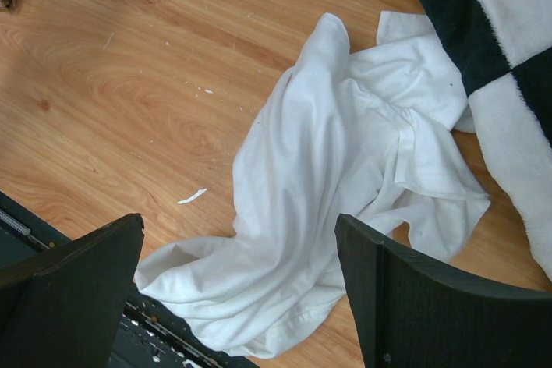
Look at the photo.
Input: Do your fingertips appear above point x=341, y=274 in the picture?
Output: yes
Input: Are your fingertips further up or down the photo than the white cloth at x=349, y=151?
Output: down
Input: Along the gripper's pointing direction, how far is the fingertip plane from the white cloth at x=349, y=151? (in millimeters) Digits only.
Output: 100
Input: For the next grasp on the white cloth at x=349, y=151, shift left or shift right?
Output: right
